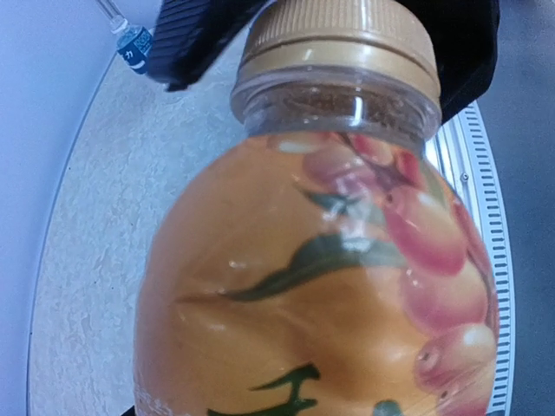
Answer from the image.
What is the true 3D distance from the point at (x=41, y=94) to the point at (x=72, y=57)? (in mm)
Approximately 152 millimeters
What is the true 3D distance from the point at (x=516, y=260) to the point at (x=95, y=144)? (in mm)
Approximately 790 millimeters
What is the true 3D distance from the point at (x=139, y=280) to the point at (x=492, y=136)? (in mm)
Approximately 576 millimeters
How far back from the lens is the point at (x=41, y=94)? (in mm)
Approximately 534 millimeters
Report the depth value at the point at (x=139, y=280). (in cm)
Approximately 43.3 centimeters
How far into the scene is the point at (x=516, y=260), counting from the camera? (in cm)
Approximately 30.0 centimeters
